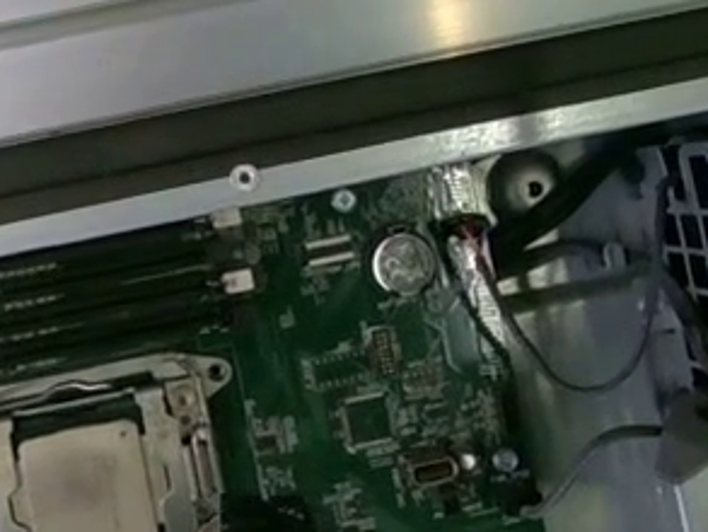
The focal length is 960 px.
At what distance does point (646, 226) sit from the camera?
35.4 centimetres

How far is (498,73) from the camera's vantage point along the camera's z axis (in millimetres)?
174

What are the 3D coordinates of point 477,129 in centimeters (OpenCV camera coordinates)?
(2.1, -2.4, 17.0)

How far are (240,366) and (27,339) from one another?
7.0cm

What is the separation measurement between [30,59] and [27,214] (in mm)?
181

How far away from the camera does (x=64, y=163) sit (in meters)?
0.16

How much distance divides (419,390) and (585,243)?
80mm

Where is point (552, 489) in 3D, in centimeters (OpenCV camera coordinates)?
(6.6, 7.5, 35.0)

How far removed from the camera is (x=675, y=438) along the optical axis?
27.4cm

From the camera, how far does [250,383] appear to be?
31.7 centimetres

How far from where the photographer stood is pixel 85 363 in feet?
1.00

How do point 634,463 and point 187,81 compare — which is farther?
point 634,463

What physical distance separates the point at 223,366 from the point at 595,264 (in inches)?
5.35

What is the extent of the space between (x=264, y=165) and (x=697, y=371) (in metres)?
0.23

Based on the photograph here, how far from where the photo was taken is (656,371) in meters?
0.36

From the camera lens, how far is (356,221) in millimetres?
321

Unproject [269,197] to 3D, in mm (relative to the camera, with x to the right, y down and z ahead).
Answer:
(-15, -12, 167)

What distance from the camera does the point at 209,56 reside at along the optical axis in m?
0.33

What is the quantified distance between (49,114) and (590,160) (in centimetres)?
19.1
